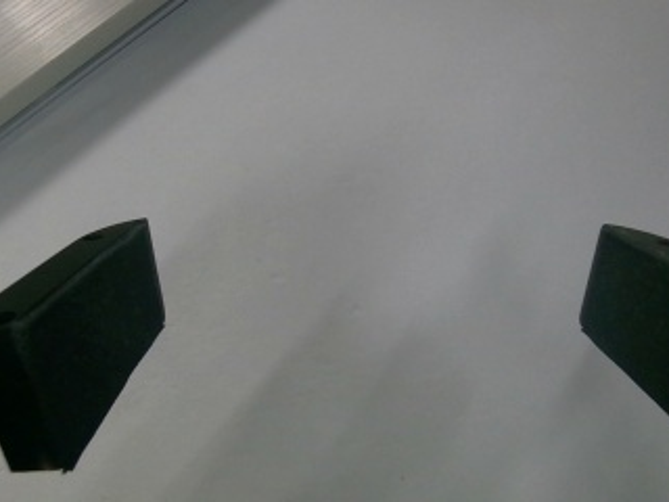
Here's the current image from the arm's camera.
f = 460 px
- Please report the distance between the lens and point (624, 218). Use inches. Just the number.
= 5.5
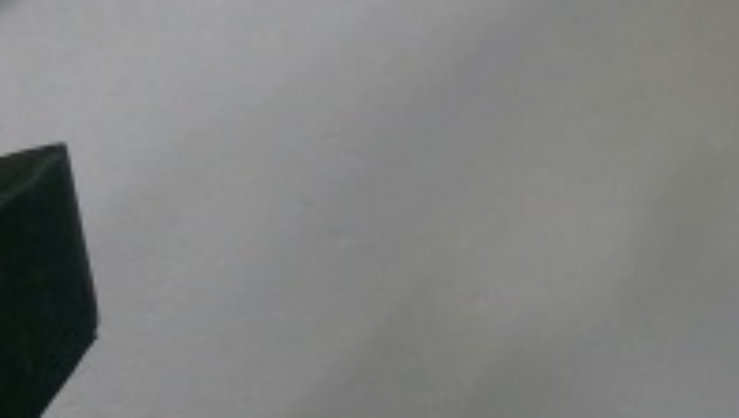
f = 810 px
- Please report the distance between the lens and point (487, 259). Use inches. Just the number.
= 5.7
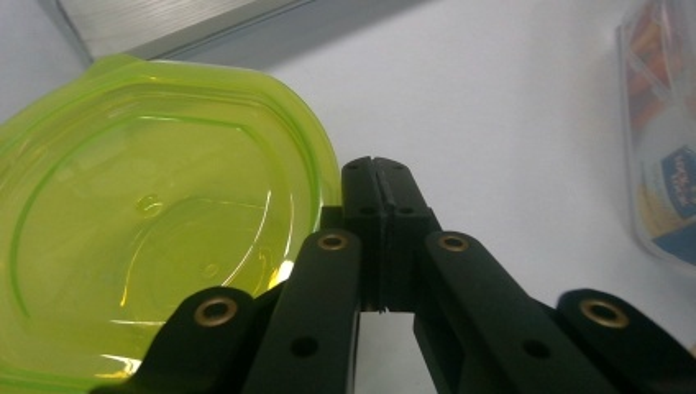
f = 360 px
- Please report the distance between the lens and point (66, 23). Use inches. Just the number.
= 7.7
